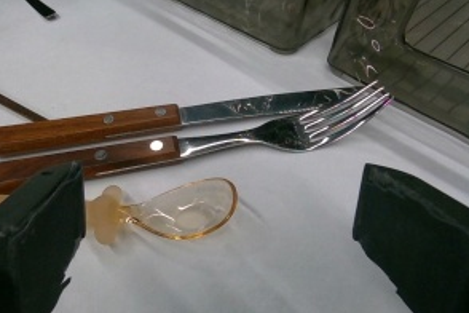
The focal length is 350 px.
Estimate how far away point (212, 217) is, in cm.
14.6
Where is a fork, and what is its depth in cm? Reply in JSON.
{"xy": [294, 133], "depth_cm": 17.2}
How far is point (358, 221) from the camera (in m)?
0.096
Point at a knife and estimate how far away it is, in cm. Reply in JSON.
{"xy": [16, 139], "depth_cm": 17.1}
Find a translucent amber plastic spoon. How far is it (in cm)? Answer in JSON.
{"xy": [189, 211], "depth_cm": 14.9}
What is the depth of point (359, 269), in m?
0.131
